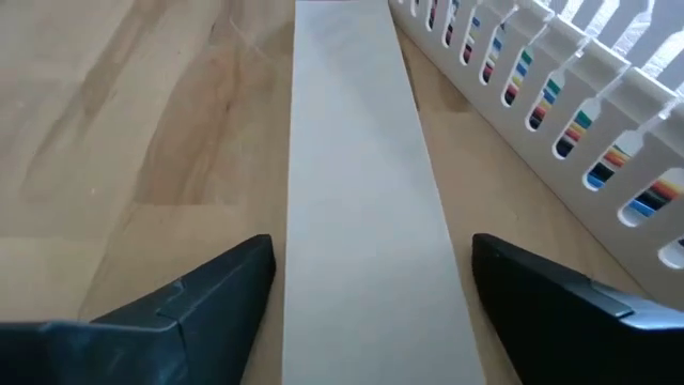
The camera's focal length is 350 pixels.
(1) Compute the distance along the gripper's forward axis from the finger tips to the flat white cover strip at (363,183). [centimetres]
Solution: 1.1 centimetres
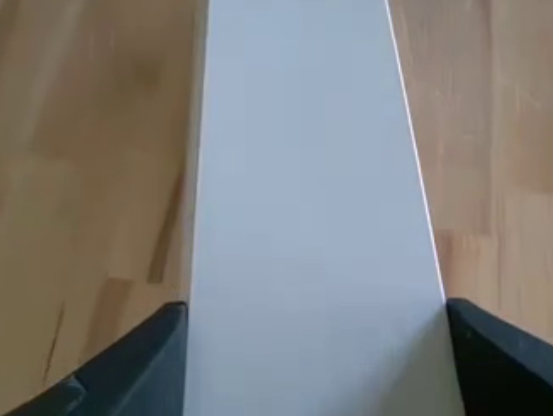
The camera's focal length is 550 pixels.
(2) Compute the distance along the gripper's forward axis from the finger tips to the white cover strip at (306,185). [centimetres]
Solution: 1.4 centimetres
